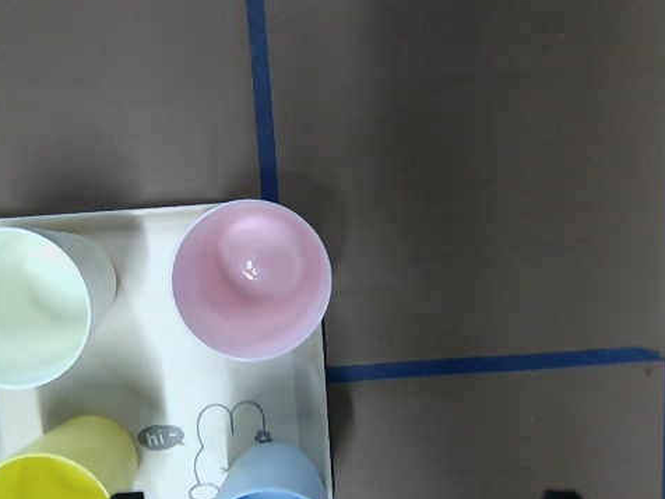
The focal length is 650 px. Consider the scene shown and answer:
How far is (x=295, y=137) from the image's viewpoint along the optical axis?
0.379m

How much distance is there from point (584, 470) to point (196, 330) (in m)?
0.267

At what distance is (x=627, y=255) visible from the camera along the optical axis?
0.399 meters

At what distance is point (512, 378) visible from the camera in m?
0.403

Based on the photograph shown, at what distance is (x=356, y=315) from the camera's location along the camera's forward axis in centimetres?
39.4

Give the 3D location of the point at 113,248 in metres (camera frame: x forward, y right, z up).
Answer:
(0.378, -0.129, 0.001)

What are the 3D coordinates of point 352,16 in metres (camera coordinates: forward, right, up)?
(0.373, 0.011, 0.132)

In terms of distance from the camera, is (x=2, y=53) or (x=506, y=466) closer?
(x=2, y=53)

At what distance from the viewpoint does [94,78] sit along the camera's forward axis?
369mm

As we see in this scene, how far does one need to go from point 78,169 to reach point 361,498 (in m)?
0.265

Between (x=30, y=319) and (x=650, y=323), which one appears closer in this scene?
(x=30, y=319)

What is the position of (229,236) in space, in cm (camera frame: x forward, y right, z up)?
(38.3, -6.1, 0.7)

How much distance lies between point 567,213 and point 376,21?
159mm

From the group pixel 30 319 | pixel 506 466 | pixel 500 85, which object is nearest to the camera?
pixel 30 319

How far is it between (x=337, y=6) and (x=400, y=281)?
163 mm

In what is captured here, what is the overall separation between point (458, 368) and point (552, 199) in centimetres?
11.6

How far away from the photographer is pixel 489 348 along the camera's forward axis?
401 mm

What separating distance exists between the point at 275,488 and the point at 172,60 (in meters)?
0.241

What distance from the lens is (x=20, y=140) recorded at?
1.213ft

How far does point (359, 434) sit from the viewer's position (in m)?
0.402

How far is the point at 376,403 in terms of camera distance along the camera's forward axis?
1.314 feet

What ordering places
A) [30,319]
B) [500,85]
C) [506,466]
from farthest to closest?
[506,466], [500,85], [30,319]
